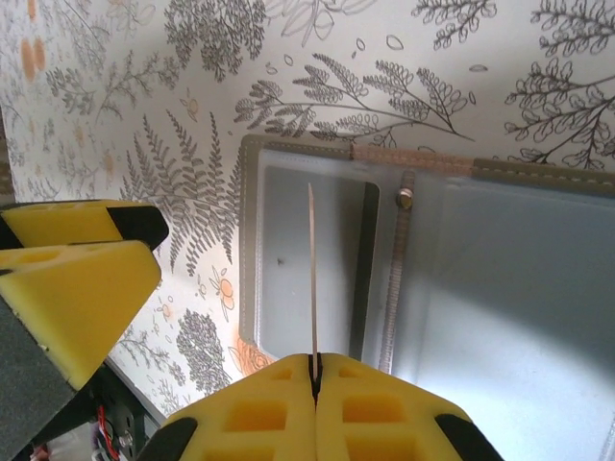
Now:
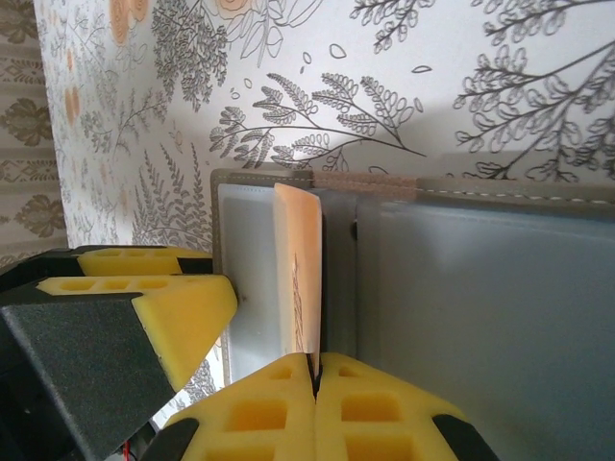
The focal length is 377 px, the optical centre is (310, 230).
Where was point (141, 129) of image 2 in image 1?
[140, 93]
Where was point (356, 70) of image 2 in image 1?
[412, 62]
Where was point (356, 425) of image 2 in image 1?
on the gripper
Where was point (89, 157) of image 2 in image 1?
[58, 118]
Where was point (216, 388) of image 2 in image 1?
[223, 348]
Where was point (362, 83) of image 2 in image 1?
[418, 73]
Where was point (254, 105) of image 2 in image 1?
[294, 81]
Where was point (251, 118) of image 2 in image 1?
[289, 94]
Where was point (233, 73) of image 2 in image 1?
[271, 49]
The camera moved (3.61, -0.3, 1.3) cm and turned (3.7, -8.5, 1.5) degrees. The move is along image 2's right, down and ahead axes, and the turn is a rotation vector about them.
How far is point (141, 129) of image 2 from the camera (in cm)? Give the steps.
Match in image 1: (140, 93)
Lens distortion: small
With the camera's turn undone = (140, 93) rotated by (-3.7, 8.5, -1.5) degrees = (203, 130)
Disparity in x = 203 − 141 = 62 px
Pixels from centre = 203 − 310 = -107 px
Depth = (focal length × move right − pixels from centre × move ahead) / disparity = (377 × 3.61 − (-107) × 1.3) / 62 = (1360.97 − (-139.1)) / 62 = 1500.07 / 62 = 24.2 cm
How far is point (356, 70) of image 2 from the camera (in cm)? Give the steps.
Match in image 1: (412, 62)
Lens distortion: small
With the camera's turn undone = (412, 62) rotated by (-3.7, 8.5, -1.5) degrees = (467, 79)
Disparity in x = 467 − 356 = 111 px
Pixels from centre = 467 − 310 = 157 px
Depth = (focal length × move right − pixels from centre × move ahead) / disparity = (377 × 3.61 − 157 × 1.3) / 111 = (1360.97 − 204.1) / 111 = 1156.87 / 111 = 10.4 cm
